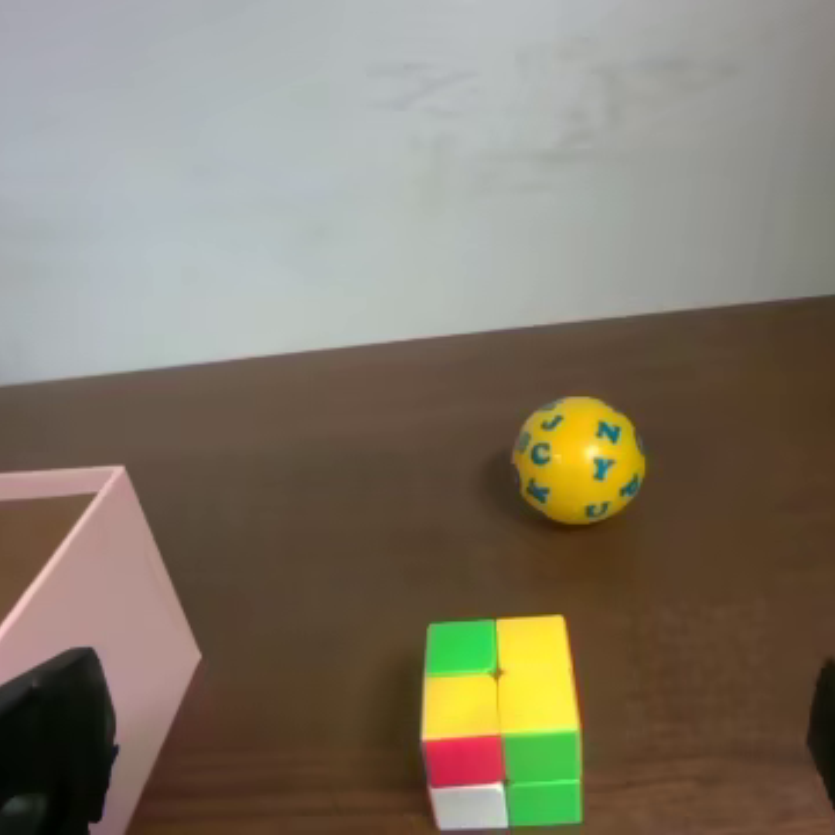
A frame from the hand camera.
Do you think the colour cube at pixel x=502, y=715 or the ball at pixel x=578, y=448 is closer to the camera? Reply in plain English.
The colour cube is closer.
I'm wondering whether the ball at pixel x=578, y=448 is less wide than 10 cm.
yes
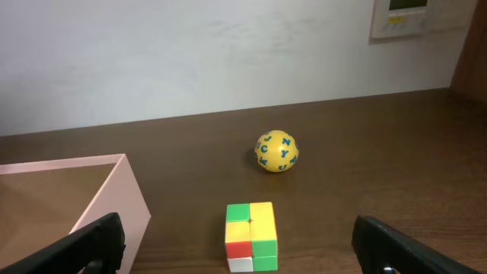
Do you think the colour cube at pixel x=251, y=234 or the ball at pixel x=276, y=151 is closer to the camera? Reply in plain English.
The colour cube is closer.
